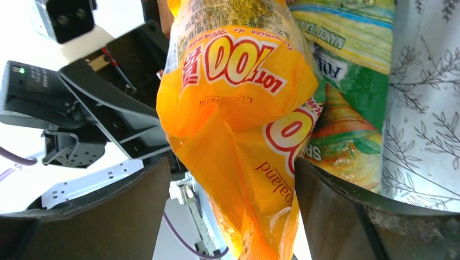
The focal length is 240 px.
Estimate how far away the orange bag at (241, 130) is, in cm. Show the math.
True span ≈ 7.9 cm
Endpoints: (164, 130), (311, 130)
Span in the image = 311 - 164 = 147 px
Distance from the camera = focal length · true span / span in the image = 240 · 7.9 / 147 = 12.9 cm
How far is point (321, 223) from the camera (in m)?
0.10
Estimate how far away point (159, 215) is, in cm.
12.5
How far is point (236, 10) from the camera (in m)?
0.12
